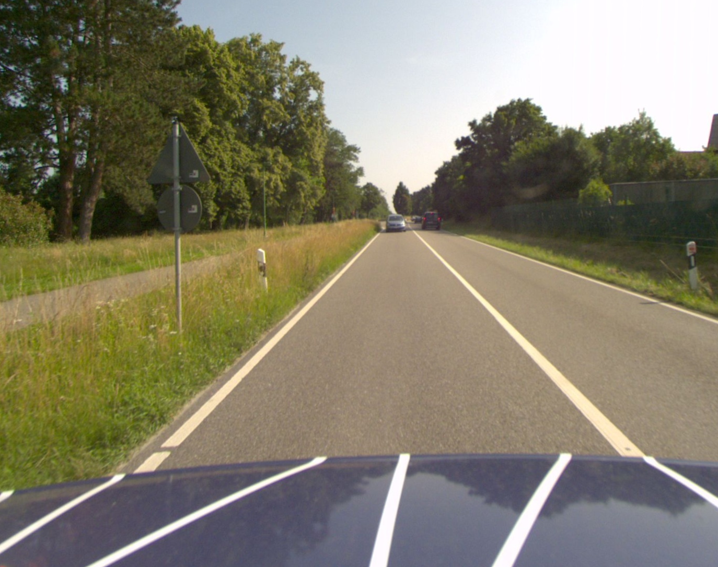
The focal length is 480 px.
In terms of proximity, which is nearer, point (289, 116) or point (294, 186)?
point (289, 116)

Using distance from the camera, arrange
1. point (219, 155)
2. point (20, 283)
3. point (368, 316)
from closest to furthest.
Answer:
point (368, 316) → point (20, 283) → point (219, 155)

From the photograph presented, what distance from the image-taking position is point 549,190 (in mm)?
37666

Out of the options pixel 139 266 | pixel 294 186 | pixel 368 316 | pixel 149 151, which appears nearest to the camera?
pixel 368 316

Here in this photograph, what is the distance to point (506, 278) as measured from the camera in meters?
11.9

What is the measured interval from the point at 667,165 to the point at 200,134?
33.7 metres

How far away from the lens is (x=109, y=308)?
5.20 m

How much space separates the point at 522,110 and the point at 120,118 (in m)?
39.5

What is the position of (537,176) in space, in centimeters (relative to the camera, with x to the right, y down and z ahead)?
(1531, -908, 3832)

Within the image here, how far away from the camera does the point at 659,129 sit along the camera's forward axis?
32.6 meters

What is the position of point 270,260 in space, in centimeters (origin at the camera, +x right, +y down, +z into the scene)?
(-171, -50, 976)

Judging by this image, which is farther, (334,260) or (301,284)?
(334,260)

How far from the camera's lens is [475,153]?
51042 mm

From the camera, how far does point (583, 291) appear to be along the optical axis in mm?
9932

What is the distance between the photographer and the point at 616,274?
11.8 metres

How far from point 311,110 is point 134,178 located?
23.7m

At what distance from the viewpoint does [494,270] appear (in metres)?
13.8

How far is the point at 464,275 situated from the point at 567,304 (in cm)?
425

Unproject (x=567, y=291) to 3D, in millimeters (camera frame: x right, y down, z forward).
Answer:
(4642, 177, 10209)

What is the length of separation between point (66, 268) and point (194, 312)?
366 inches

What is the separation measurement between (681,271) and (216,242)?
20.9m

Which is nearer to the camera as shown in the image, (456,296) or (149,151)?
(456,296)

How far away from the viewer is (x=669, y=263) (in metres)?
11.8
